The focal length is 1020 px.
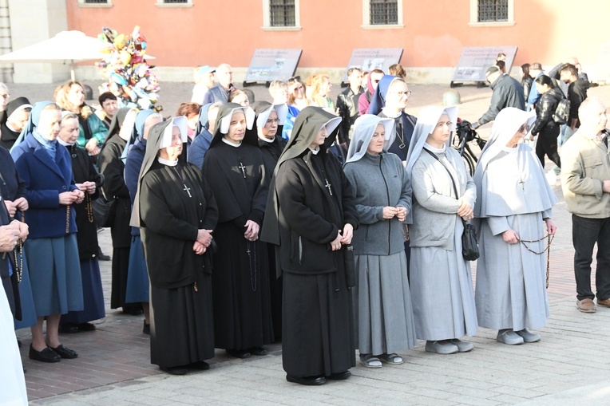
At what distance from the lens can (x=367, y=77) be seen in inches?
586

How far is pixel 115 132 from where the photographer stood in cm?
913

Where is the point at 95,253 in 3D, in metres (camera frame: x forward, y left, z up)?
(8.61, 1.77, -0.42)

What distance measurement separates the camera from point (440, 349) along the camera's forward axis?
25.2 ft

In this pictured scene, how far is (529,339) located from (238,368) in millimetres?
2292

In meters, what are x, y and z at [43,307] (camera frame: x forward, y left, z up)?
(7.84, 2.01, -0.80)

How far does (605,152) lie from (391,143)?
6.65ft

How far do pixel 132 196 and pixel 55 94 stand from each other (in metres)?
1.95

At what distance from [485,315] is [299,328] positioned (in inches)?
72.2

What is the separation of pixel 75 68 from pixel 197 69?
65.7 feet

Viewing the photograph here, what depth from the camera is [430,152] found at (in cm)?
777

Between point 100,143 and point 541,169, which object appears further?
point 100,143

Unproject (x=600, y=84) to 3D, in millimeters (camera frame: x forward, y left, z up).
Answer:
(26406, -7662, 3061)

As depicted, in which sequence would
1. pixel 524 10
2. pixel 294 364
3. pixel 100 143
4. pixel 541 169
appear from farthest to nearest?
pixel 524 10
pixel 100 143
pixel 541 169
pixel 294 364

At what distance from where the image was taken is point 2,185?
7.05 metres

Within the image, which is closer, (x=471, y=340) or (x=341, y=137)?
(x=471, y=340)

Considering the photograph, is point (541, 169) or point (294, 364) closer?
point (294, 364)

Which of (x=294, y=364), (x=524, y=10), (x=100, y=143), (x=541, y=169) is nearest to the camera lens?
(x=294, y=364)

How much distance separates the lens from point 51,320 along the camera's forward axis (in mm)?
7965

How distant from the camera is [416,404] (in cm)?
633

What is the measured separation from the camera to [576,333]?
26.8ft

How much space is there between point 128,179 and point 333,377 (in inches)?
106

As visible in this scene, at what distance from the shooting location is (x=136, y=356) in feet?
25.9
